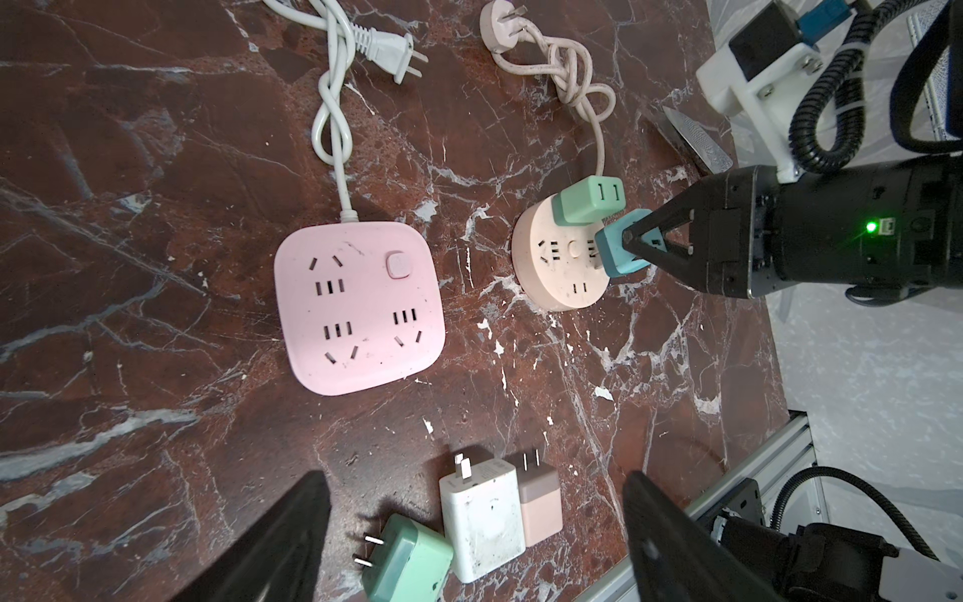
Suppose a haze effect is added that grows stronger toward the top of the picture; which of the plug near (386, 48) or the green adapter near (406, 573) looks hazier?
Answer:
the plug
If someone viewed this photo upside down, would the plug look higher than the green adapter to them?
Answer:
no
